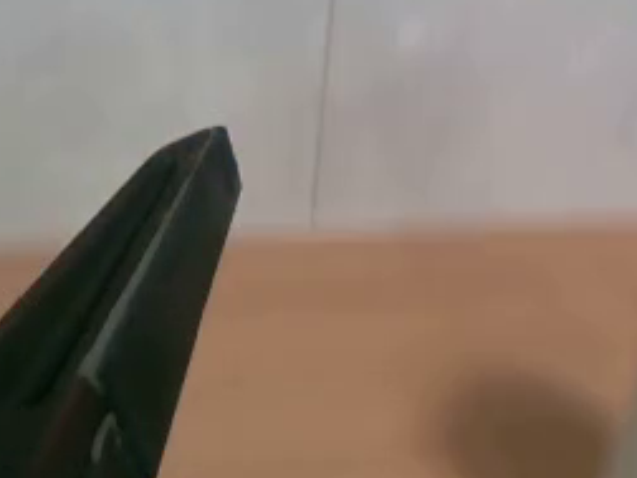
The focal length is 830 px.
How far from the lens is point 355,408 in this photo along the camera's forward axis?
671 mm

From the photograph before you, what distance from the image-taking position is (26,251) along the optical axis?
2.727 ft

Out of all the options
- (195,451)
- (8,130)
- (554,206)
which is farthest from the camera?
(554,206)

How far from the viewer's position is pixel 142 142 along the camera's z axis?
0.801 m

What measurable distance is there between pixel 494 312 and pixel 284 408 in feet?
0.789

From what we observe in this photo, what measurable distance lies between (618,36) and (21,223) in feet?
2.128

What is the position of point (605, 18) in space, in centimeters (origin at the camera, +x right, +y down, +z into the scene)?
(31.2, -24.2, 85.9)

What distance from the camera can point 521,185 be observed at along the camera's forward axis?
963 mm

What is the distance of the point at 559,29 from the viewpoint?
33.75 inches

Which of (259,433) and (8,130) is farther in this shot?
(8,130)

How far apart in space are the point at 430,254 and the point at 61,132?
378 millimetres

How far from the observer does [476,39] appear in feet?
2.772

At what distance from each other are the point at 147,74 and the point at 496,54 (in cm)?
35.1

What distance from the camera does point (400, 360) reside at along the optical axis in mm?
727

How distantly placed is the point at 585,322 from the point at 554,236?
16.8cm

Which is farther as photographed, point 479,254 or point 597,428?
point 479,254

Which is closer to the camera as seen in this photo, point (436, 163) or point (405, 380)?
point (405, 380)

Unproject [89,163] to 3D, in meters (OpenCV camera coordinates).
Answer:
(-0.215, -0.075, 0.847)

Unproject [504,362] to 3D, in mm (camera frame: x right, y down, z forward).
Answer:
(166, 111, 732)

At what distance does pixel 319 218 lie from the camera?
0.933m

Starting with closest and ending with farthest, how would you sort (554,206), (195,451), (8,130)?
(195,451) → (8,130) → (554,206)

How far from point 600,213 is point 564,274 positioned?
0.184 meters

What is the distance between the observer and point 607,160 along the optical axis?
970 millimetres
